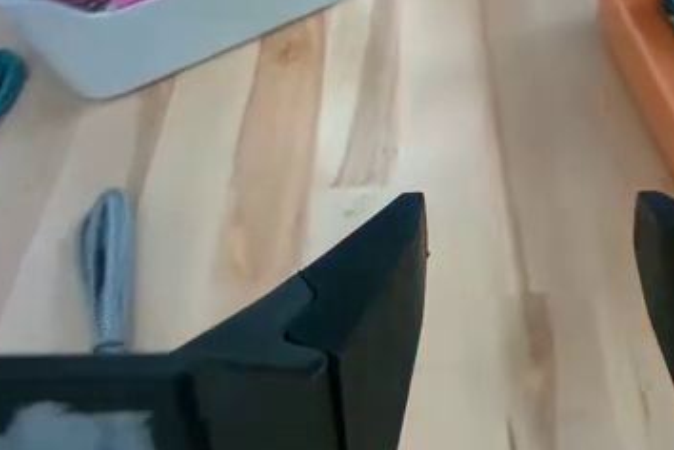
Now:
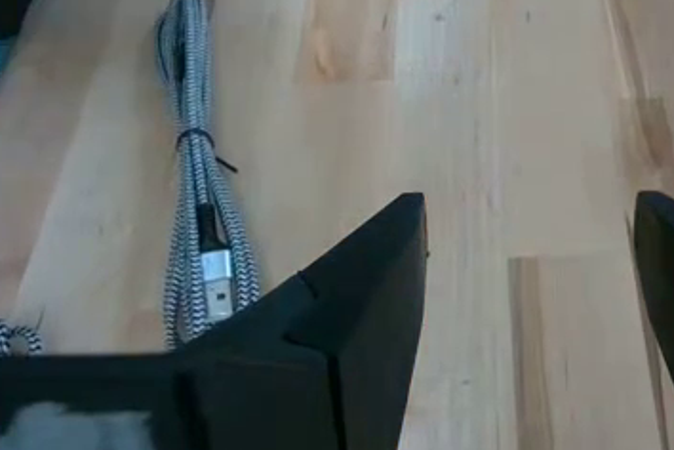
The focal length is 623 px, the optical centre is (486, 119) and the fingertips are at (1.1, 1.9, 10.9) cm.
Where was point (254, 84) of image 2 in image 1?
[171, 286]
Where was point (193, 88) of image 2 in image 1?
[111, 298]
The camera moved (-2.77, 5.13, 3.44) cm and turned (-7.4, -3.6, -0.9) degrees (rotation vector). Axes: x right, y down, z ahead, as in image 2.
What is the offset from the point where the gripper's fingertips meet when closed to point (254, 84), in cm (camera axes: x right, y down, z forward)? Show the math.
In image 1: (171, 286)
Lens distortion: small
Without the rotation = (171, 286) rotated by (7.4, 3.6, 0.9) degrees = (224, 194)
Parallax in y = 194 - 84 = 110 px
Pixels from centre = 194 - 119 = 75 px
Depth = (focal length × move down - pixels from centre × move ahead) / parallax = (623 × 5.13 - 75 × 3.44) / 110 = (3195.99 - 258) / 110 = 2937.99 / 110 = 26.7 cm
Right of the camera = (x - centre x) × depth / focal length = (254 - 486) × 26.7 / 623 = -9.9 cm
Down from the camera = (y - centre y) × depth / focal length = (84 - 119) × 26.7 / 623 = -1.5 cm
Offset = (right, down, depth) - fingertips = (-9.9, -1.5, 26.7) - (1.1, 1.9, 10.9) = (-11.0, -3.4, 15.8) cm
Between the fingers? no
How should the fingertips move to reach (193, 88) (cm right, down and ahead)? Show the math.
In image 1: (111, 298)
Lens distortion: small
Without the rotation = (111, 298) rotated by (7.4, 3.6, 0.9) degrees = (170, 204)
Parallax in y = 204 - 88 = 116 px
Pixels from centre = 204 - 119 = 85 px
Depth = (focal length × move down - pixels from centre × move ahead) / parallax = (623 × 5.13 - 85 × 3.44) / 116 = (3195.99 - 292.4) / 116 = 2903.59 / 116 = 25.0 cm
Right of the camera = (x - centre x) × depth / focal length = (193 - 486) × 25.0 / 623 = -11.8 cm
Down from the camera = (y - centre y) × depth / focal length = (88 - 119) × 25.0 / 623 = -1.2 cm
Offset = (right, down, depth) - fingertips = (-11.8, -1.2, 25.0) - (1.1, 1.9, 10.9) = (-12.9, -3.1, 14.1) cm
Between the fingers? no
